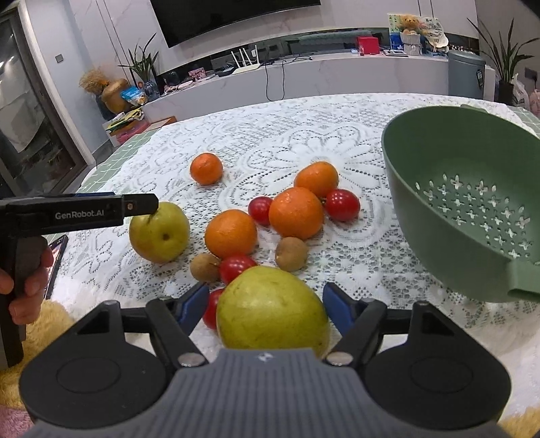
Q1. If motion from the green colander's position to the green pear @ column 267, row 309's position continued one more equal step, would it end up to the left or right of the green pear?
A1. left

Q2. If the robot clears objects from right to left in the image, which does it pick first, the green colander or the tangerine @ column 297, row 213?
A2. the green colander

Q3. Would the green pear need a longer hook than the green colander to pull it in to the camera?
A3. no

